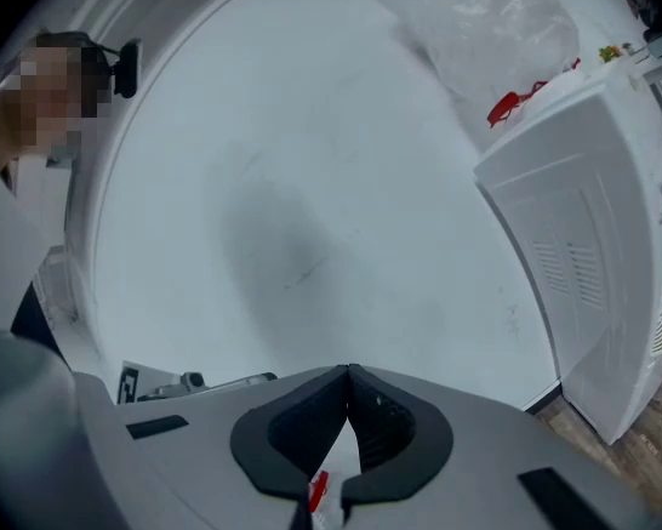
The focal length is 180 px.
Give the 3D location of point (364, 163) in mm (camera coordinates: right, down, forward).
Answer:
(61, -196, 326)

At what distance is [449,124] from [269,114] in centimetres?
37.6

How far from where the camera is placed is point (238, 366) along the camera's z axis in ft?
1.584

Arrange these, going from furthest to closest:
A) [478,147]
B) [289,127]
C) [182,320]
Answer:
[182,320] > [289,127] > [478,147]

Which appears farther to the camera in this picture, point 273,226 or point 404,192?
point 273,226

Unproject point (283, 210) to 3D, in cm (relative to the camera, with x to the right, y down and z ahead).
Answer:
(-10.1, -11.4, 37.6)

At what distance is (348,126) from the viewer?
318 millimetres

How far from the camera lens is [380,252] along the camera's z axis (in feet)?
1.142

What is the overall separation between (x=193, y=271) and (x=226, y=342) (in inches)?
8.81

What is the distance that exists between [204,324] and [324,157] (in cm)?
55.5

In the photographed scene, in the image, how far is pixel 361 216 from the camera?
1.130 feet

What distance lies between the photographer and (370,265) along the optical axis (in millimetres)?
356

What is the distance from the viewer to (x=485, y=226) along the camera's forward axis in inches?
11.35

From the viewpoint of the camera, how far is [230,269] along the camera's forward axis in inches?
16.87

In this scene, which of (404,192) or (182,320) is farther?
(182,320)

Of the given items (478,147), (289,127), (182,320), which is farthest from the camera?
(182,320)

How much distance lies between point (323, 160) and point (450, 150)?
24.9 centimetres

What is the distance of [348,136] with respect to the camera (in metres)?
0.322

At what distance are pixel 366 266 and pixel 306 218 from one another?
15.5 centimetres

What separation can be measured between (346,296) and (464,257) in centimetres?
25.6

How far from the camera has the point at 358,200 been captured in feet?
1.118

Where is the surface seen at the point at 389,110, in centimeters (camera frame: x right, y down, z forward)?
(10.8, -30.6, 29.3)

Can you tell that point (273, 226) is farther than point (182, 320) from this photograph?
No
